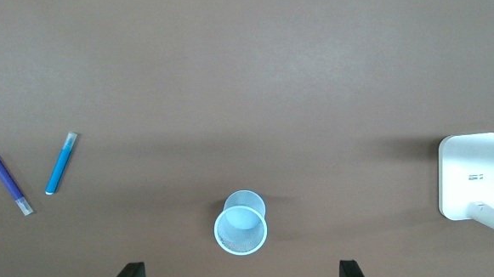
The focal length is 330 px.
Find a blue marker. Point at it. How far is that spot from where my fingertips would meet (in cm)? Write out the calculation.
Where the fingertips would meet: pixel (243, 267), depth: about 16.4 cm
Blue marker: pixel (69, 144), depth: about 62.3 cm
Forward = object depth - fingertip depth = 62.3 - 16.4 = 45.9 cm
Right of the fingertips: about -36.2 cm
Down from the fingertips: about -6.6 cm
Straight-line distance = sqrt(forward^2 + right^2 + down^2) = sqrt(45.9^2 + (-36.2)^2 + (-6.6)^2) = 58.8 cm
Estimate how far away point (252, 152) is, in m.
0.633
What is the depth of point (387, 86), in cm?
61.3
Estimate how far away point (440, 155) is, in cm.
62.8
